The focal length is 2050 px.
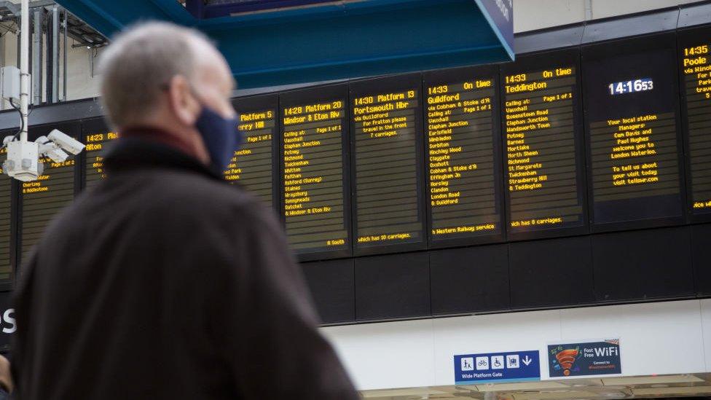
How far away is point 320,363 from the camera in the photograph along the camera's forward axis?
2.29 m

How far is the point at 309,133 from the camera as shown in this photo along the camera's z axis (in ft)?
61.8

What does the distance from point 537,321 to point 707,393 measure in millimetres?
2624

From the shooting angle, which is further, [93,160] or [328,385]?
[93,160]

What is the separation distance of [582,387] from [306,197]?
9.97 ft

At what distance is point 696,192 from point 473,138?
219 centimetres

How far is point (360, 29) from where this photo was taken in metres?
9.50

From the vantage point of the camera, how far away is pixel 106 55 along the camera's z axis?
267 centimetres

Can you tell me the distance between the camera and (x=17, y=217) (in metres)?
20.4

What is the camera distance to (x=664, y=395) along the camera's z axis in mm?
20094

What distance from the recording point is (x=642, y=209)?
16.7 metres

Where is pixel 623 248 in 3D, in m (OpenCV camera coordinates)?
(2.20, 0.40, 16.86)

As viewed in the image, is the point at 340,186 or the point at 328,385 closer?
the point at 328,385

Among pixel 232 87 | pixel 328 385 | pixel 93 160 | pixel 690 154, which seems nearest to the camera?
pixel 328 385

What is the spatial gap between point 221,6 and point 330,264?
907 centimetres

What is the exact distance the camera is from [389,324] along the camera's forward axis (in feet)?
60.5

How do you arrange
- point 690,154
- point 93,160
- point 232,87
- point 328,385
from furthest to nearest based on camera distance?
1. point 93,160
2. point 690,154
3. point 232,87
4. point 328,385

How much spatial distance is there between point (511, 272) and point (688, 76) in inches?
88.5

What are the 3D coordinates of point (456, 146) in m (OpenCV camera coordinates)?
(0.88, -0.47, 17.83)

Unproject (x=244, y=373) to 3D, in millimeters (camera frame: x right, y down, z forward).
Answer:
(-122, 191, 2256)

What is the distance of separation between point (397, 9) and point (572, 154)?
26.0ft

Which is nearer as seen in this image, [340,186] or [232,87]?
[232,87]

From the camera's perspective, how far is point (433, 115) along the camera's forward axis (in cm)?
1806
